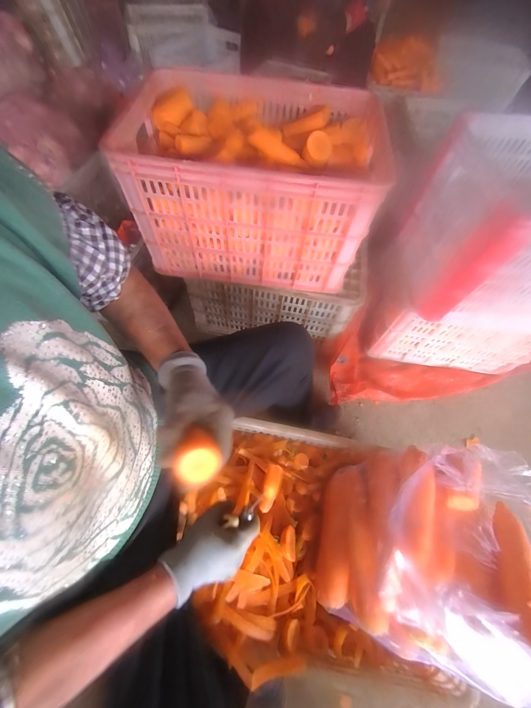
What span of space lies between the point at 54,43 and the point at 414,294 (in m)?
1.747

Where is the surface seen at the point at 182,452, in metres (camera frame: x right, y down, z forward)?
(-0.074, 0.087, 0.236)

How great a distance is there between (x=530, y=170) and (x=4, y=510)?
1.066 m

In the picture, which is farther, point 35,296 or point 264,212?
point 264,212

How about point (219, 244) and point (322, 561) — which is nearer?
point (322, 561)

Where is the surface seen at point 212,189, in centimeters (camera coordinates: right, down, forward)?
(-9.2, -28.7, 46.5)

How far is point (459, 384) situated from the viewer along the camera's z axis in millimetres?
849

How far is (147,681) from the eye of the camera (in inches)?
12.97

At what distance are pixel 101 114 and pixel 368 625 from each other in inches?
77.73

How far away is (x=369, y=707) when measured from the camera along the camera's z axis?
1.849 ft

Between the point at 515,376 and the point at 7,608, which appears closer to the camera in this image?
the point at 7,608

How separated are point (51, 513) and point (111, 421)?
0.080 metres

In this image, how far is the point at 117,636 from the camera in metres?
0.273

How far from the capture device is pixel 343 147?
568 millimetres

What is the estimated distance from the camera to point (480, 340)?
0.736 metres

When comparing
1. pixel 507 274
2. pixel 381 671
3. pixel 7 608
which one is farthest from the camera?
pixel 507 274

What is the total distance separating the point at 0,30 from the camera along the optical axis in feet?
3.127

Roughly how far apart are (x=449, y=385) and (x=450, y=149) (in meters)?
0.634

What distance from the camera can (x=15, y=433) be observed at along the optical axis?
176 millimetres

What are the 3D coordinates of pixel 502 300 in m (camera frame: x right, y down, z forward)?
(0.518, -0.117, 0.581)

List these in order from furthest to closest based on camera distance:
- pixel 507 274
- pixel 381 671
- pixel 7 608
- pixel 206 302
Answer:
pixel 206 302, pixel 507 274, pixel 381 671, pixel 7 608

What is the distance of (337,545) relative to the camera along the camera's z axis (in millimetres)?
443

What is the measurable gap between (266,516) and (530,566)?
15.04 inches
